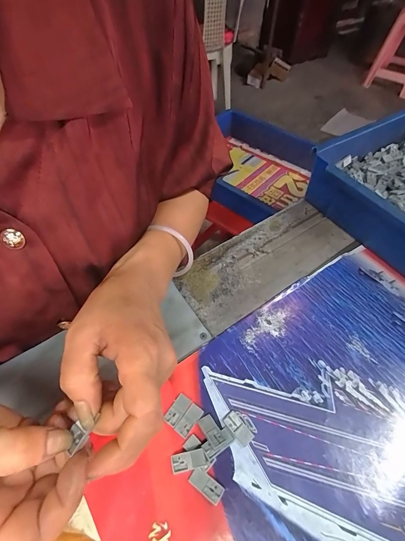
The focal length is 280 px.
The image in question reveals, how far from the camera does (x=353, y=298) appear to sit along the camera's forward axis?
340 mm

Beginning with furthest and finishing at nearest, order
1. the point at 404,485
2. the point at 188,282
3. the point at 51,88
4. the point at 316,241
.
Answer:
the point at 316,241 > the point at 188,282 > the point at 404,485 > the point at 51,88

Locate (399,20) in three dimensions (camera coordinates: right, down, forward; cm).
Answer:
(137.3, -173.9, 197.9)

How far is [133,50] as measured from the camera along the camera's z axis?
0.634ft

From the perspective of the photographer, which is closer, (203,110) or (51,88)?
(51,88)

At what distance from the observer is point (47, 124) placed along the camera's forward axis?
0.580ft

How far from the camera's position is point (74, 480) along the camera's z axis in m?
0.159

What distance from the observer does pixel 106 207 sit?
0.704 feet

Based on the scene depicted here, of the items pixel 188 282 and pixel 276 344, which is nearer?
pixel 276 344

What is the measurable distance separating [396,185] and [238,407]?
0.365 m

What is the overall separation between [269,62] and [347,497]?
269.6 cm

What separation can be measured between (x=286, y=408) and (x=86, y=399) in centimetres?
18.5

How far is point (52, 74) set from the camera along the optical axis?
0.518 feet

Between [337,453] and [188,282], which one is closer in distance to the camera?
[337,453]

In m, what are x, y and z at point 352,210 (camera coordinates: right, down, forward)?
(0.191, -0.077, 0.361)

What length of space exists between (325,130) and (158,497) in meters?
2.272

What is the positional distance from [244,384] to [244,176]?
0.592 metres

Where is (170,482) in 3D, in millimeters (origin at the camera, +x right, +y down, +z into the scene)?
(-26, 174, 232)

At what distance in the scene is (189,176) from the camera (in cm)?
29.9

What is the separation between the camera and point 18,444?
5.91 inches

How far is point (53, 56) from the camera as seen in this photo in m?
0.155

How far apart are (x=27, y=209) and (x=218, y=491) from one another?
258mm

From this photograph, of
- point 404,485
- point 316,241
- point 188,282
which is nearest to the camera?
point 404,485
